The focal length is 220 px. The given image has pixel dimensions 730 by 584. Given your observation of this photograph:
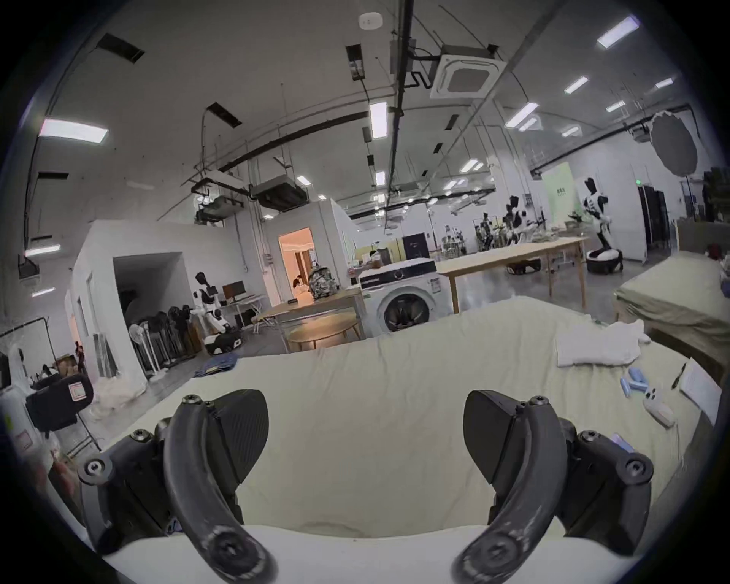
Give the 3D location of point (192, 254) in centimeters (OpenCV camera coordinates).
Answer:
(-428.4, -92.1, 419.6)

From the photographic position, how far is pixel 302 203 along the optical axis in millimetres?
6287

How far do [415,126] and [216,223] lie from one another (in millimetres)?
7478

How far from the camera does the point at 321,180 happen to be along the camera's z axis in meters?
8.54

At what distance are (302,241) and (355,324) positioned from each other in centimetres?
581.0

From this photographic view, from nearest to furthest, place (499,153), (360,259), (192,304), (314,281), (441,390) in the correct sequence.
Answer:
1. (441,390)
2. (314,281)
3. (192,304)
4. (499,153)
5. (360,259)

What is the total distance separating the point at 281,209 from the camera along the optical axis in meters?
6.07

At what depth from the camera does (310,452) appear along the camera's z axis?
424 millimetres

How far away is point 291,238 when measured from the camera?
6.80m

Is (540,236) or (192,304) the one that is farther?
(192,304)

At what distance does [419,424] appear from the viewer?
451 mm

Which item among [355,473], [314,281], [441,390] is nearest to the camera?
[355,473]

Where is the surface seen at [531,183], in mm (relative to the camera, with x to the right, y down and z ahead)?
(5096, -3323, 4767)

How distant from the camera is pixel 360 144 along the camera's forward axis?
693.0 centimetres

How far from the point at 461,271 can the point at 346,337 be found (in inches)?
43.46

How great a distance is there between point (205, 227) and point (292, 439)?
20.966 ft

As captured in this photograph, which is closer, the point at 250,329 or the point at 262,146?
the point at 262,146

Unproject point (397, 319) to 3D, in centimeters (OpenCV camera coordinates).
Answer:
(26.4, 23.0, 176.1)

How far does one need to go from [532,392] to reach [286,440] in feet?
2.14

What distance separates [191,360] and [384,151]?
9.54m

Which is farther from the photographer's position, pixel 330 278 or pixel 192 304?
pixel 192 304

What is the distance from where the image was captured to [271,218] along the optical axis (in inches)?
254.08

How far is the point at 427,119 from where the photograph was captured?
5703 millimetres
